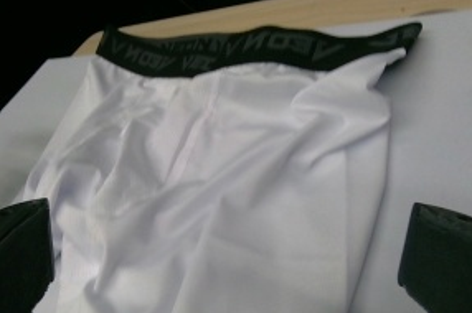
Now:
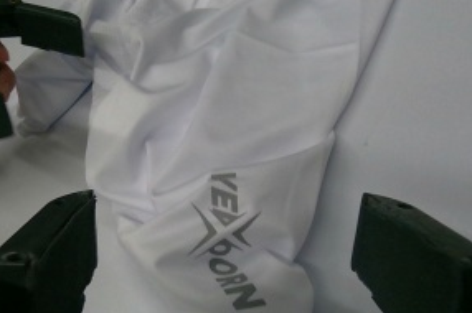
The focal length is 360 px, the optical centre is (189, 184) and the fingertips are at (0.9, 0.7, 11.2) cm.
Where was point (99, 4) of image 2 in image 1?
[68, 184]
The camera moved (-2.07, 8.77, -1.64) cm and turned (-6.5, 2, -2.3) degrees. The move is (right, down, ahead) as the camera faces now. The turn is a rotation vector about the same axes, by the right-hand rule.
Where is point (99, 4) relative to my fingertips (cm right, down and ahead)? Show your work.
Match in image 1: (68, 184)
Lens distortion: small
Without the rotation = (68, 184) rotated by (6.5, -2, 2.3) degrees = (54, 138)
Shift in y = 138 - 4 = 134 px
Pixels from centre = 138 - 184 = -46 px
Depth = (focal length × move down - pixels from centre × move ahead) / shift = (360 × 8.77 - (-46) × (-1.64)) / 134 = (3157.2 - 75.44) / 134 = 3081.76 / 134 = 23.0 cm
Right of the camera = (x - centre x) × depth / focal length = (99 - 189) × 23.0 / 360 = -5.8 cm
Down from the camera = (y - centre y) × depth / focal length = (4 - 184) × 23.0 / 360 = -11.5 cm
From the fingertips = (right, down, depth) - fingertips = (-5.8, -11.5, 23.0) - (0.9, 0.7, 11.2) = (-6.7, -12.2, 11.8) cm
Is that point where the fingertips would close? no
